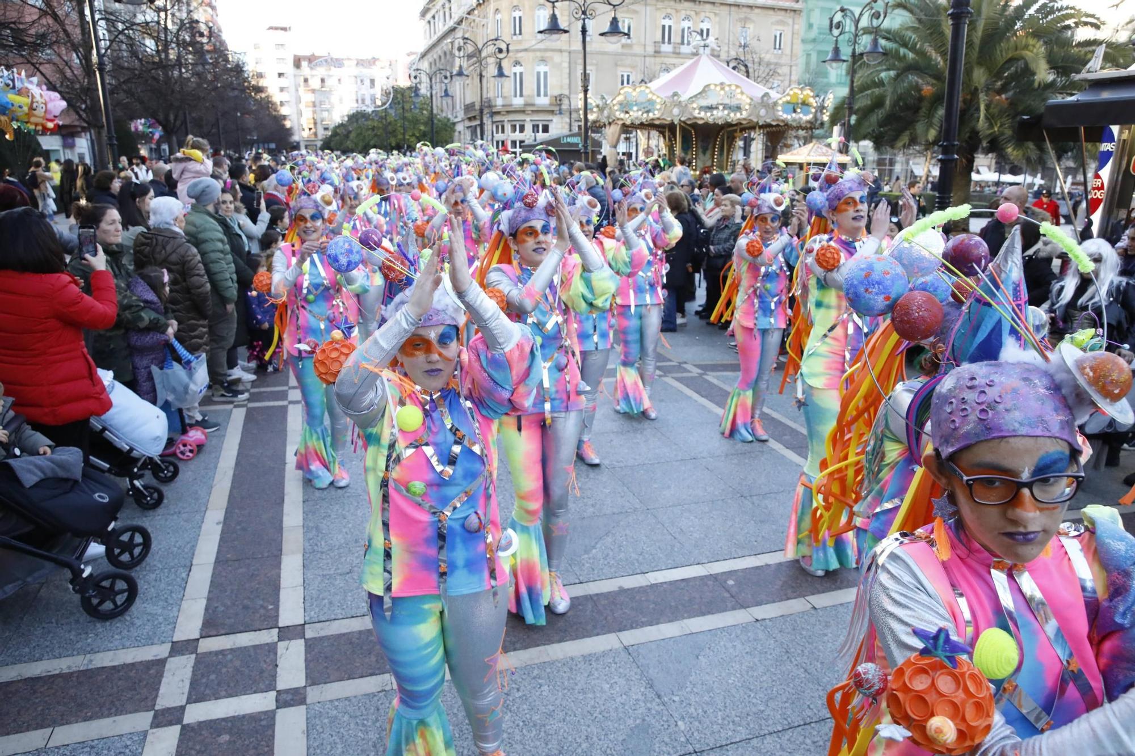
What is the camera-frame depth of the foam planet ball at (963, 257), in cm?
234.2
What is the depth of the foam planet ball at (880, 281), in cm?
217.0
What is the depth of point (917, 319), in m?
1.94
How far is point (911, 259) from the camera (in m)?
2.31
